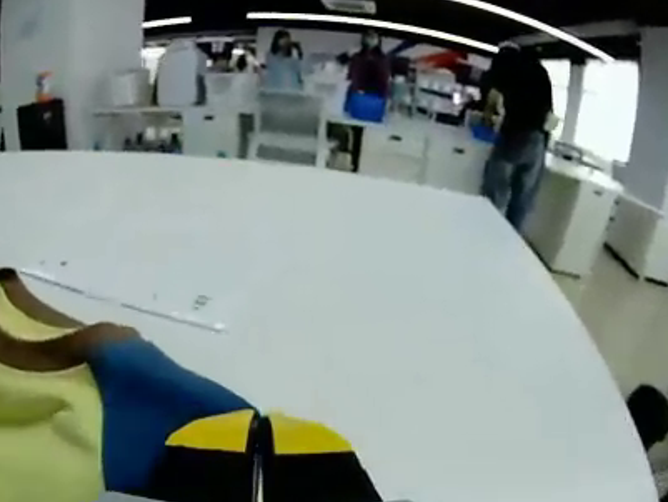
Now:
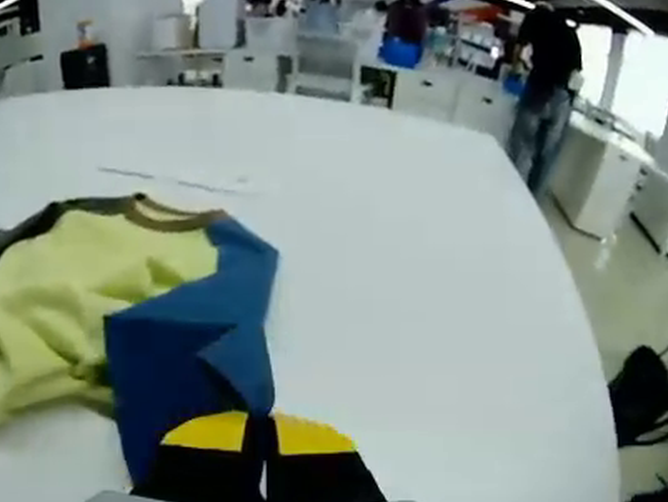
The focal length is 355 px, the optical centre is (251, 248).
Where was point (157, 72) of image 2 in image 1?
[115, 129]
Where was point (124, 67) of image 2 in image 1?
[81, 124]
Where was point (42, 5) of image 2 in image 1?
[3, 54]
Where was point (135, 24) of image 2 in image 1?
[94, 79]
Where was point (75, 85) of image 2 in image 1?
[30, 145]
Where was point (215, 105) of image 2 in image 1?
[174, 174]
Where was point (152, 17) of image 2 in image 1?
[111, 72]
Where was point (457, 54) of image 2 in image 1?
[416, 102]
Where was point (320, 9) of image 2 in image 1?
[282, 63]
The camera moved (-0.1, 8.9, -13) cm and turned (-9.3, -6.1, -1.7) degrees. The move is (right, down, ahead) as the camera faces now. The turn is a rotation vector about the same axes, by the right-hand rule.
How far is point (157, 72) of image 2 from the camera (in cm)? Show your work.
Same point in image 1: (115, 129)
Lens distortion: too large to triangulate
Estimated depth ≈ 274.3 cm
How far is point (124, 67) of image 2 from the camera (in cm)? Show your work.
Same point in image 1: (81, 124)
Lens distortion: too large to triangulate
Estimated depth ≈ 248.8 cm
